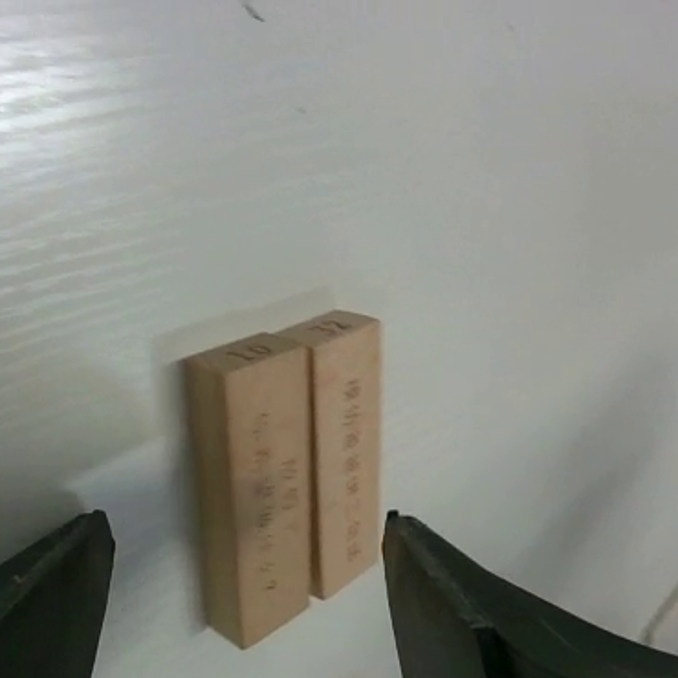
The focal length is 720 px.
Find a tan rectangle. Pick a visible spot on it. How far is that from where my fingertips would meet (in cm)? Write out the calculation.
Where the fingertips would meet: pixel (241, 530), depth ≈ 14.9 cm
Tan rectangle: pixel (250, 407), depth ≈ 15.5 cm
Ahead = object depth - fingertip depth = 15.5 - 14.9 = 0.6 cm
Right of the fingertips ≈ 0.1 cm
Down from the fingertips ≈ -2.6 cm
Total distance = sqrt(ahead^2 + right^2 + down^2) = sqrt(0.6^2 + 0.1^2 + (-2.6)^2) = 2.7 cm
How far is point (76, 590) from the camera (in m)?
0.12
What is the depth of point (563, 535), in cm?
36.4
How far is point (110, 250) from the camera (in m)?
0.13
